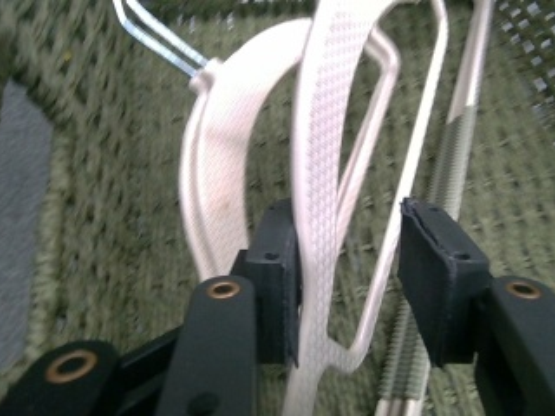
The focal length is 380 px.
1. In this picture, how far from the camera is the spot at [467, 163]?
approximately 21.1 cm
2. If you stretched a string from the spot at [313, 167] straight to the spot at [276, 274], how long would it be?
approximately 2.5 cm
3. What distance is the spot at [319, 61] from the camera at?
approximately 7.8 cm
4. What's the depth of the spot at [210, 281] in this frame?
approximately 7.5 cm
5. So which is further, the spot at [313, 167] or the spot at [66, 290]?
the spot at [66, 290]
